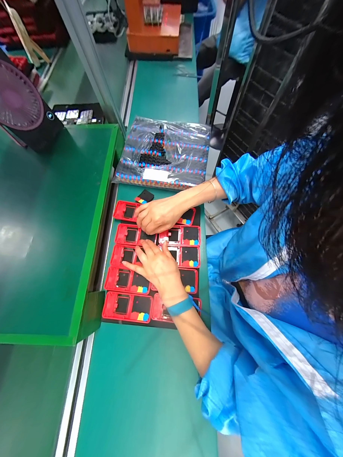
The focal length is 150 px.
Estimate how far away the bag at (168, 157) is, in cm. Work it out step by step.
Edges: (123, 148), (207, 158)
Physical size ~ 29.7 cm
Size in the image = sqrt((207 - 123)**2 + (158 - 148)**2) = 85 px
Depth = focal length * physical size / size in the image = 150 * 29.7 / 85 = 52.4 cm
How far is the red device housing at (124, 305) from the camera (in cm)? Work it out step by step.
Edges: (104, 304), (151, 310)
Physical size ~ 12.3 cm
Size in the image = sqrt((151 - 104)**2 + (310 - 304)**2) = 47 px
Depth = focal length * physical size / size in the image = 150 * 12.3 / 47 = 39.3 cm
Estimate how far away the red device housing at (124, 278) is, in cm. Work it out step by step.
Edges: (106, 277), (150, 285)
Physical size ~ 12.3 cm
Size in the image = sqrt((150 - 106)**2 + (285 - 277)**2) = 45 px
Depth = focal length * physical size / size in the image = 150 * 12.3 / 45 = 41.0 cm
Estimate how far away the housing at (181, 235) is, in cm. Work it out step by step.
Edges: (159, 234), (200, 236)
Physical size ~ 12.4 cm
Size in the image = sqrt((200 - 159)**2 + (236 - 234)**2) = 41 px
Depth = focal length * physical size / size in the image = 150 * 12.4 / 41 = 45.4 cm
